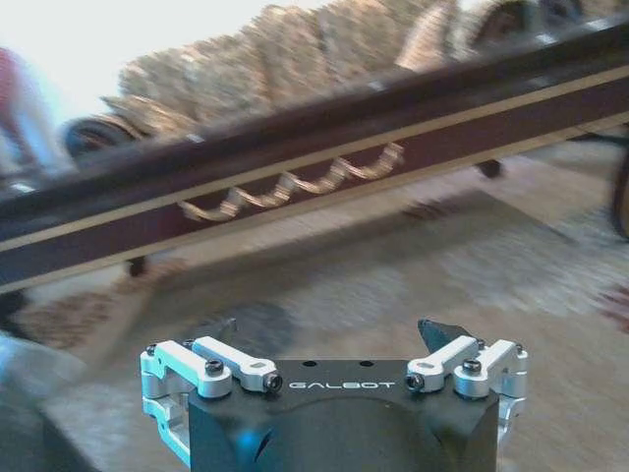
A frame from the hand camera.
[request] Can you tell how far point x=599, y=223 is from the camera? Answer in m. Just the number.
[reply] 1.038
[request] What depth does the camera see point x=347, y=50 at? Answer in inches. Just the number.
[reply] 90.3
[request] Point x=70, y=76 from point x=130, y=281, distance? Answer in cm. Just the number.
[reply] 181.9
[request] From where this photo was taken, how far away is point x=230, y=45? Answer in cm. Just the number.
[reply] 225.8
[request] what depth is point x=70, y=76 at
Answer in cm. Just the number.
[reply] 255.3
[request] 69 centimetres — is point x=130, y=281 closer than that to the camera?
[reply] No
